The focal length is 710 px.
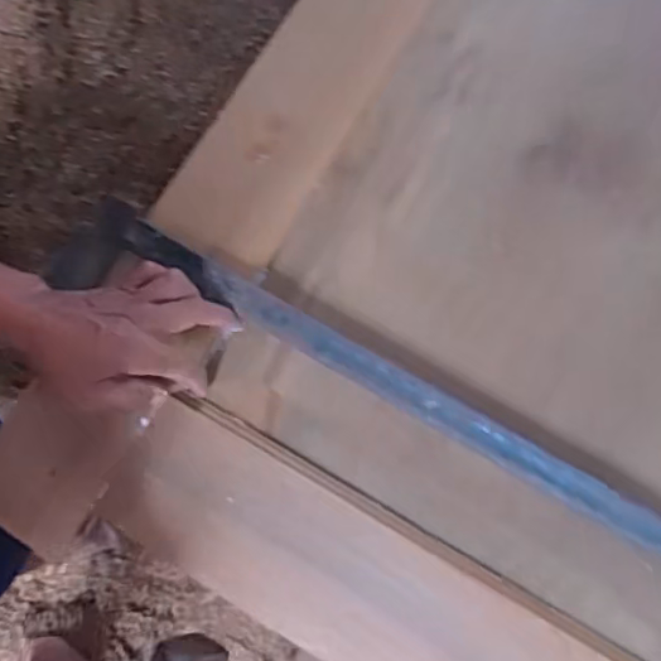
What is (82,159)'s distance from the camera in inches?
36.73

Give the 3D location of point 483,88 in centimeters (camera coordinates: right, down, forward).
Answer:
(15.0, -23.7, 66.8)

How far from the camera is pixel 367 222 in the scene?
0.65 metres

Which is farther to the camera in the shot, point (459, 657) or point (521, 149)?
point (521, 149)

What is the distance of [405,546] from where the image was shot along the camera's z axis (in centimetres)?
58.3

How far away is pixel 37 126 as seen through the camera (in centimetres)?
89.2

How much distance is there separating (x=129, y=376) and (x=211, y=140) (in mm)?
238

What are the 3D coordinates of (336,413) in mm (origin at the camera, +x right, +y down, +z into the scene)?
(6, 67, 608)

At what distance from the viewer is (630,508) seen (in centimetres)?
56.9

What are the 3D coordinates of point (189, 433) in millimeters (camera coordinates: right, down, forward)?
(-115, 82, 603)

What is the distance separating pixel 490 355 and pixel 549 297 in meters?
0.08

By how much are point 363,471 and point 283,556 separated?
92 mm

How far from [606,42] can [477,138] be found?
15.7 cm

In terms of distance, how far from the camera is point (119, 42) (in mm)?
912

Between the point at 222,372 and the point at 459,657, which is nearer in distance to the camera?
the point at 459,657

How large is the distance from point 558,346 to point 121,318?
36.5cm

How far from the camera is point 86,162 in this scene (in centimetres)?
93.6

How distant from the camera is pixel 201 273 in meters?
0.61

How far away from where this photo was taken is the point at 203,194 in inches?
25.69

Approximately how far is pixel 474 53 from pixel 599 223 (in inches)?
8.18
